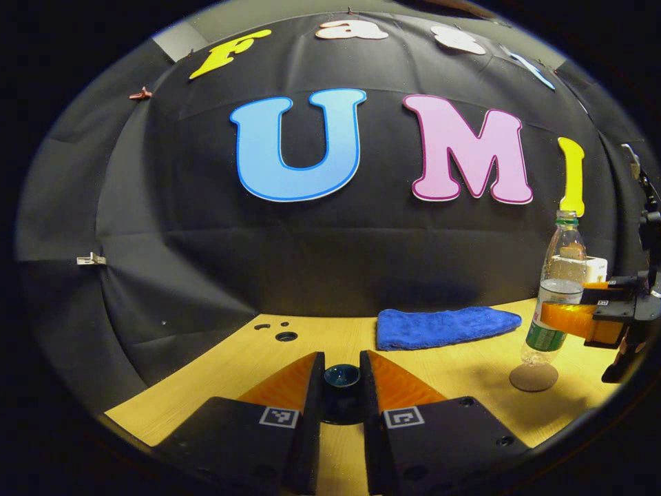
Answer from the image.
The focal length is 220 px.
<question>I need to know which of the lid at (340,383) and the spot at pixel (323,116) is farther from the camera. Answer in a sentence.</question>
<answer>It would be the spot at pixel (323,116).</answer>
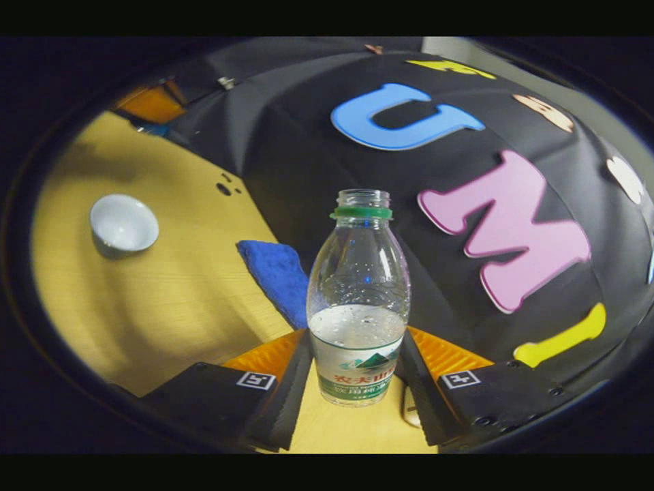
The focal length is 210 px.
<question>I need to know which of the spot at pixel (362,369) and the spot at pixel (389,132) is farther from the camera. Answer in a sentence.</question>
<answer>It would be the spot at pixel (389,132).</answer>
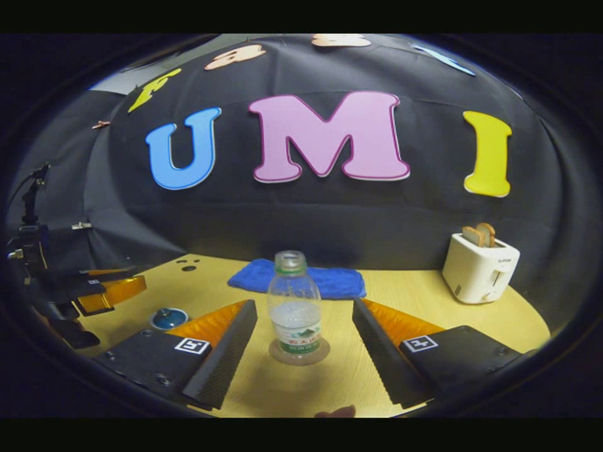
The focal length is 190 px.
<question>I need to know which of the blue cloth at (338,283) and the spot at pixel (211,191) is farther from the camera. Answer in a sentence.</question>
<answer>It would be the spot at pixel (211,191).</answer>
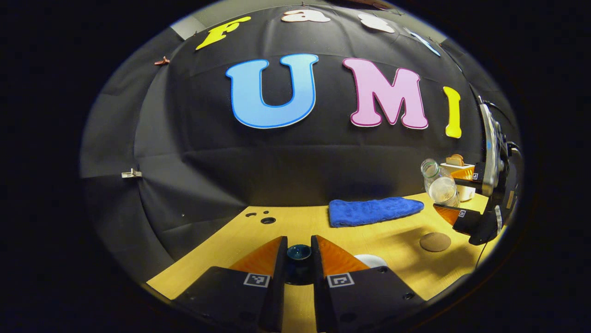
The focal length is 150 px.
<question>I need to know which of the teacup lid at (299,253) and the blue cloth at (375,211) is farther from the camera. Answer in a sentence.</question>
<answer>It would be the blue cloth.</answer>
